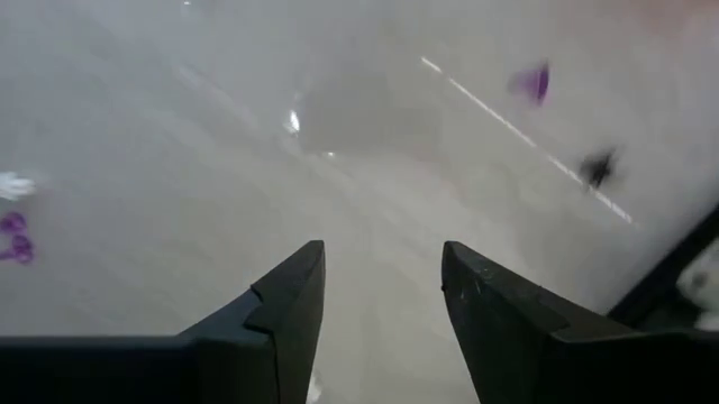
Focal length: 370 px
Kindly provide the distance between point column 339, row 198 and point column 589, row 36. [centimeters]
Best guess: 19.5 centimeters.
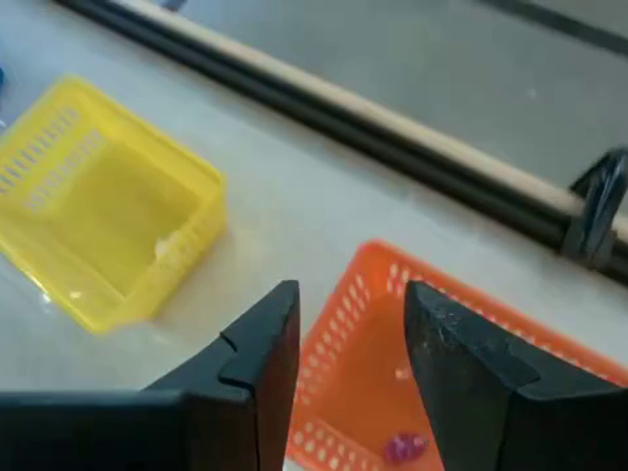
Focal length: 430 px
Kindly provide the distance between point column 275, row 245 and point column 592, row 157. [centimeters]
Best guess: 120.1 centimeters.
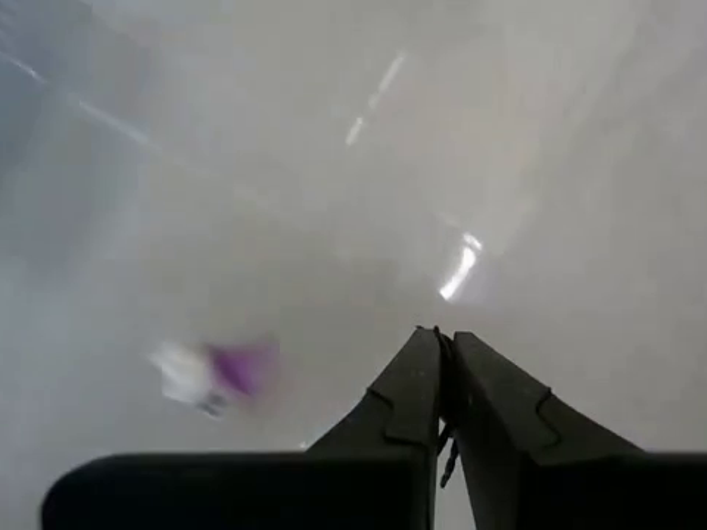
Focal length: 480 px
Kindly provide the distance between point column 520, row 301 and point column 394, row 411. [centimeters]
Best guess: 14.5 centimeters.
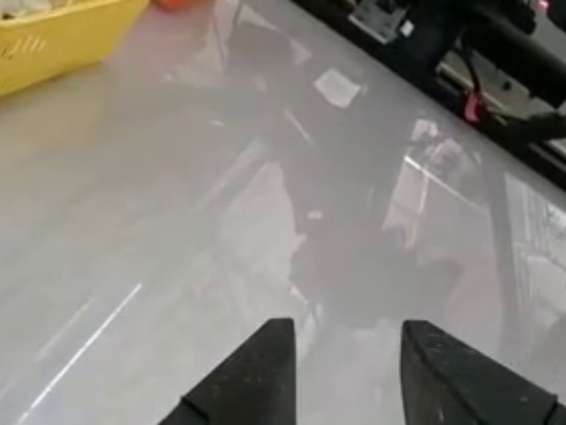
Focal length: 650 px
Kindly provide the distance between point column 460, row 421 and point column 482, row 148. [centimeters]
Best guess: 62.3 centimeters.
